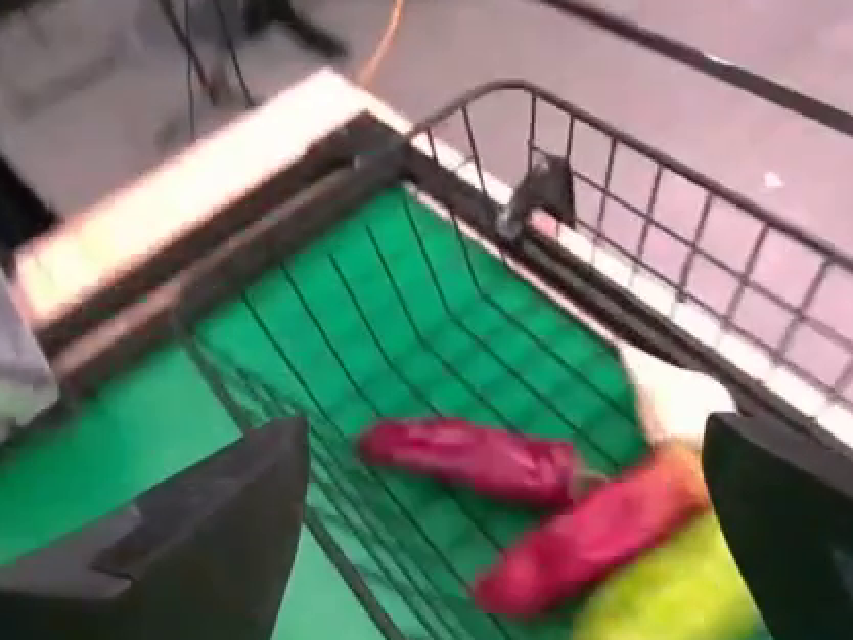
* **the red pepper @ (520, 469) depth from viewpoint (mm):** 341
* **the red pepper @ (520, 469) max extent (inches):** 4.8
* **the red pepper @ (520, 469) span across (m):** 0.031
